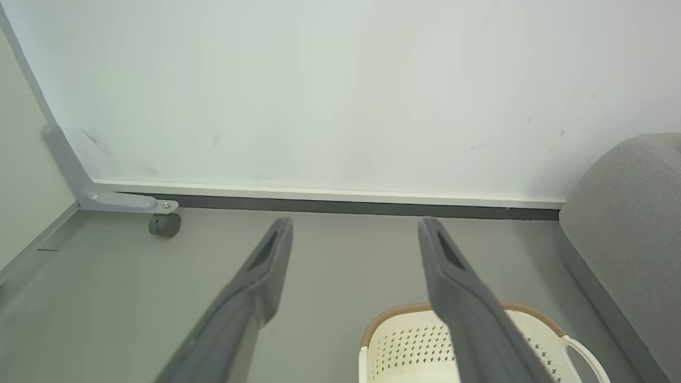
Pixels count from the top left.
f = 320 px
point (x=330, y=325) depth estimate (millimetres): 572
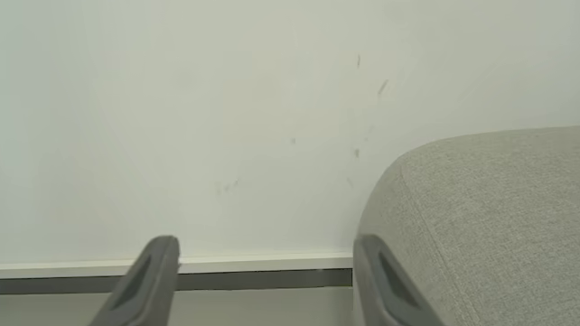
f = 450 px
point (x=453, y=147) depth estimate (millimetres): 468
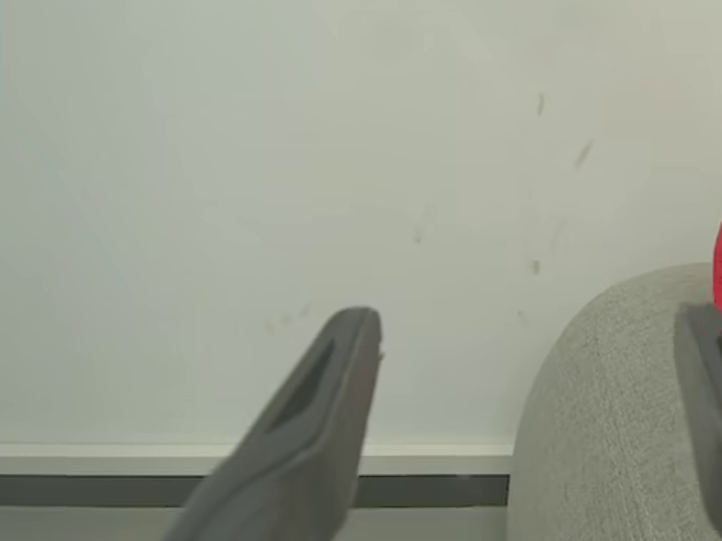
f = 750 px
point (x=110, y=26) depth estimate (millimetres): 539
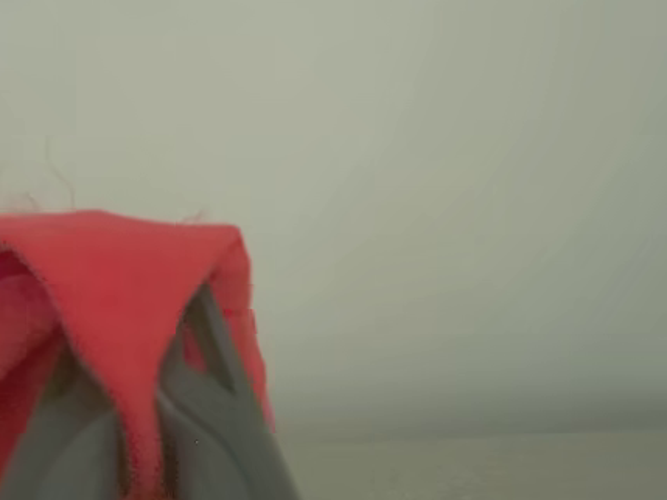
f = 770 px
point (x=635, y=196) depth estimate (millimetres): 622
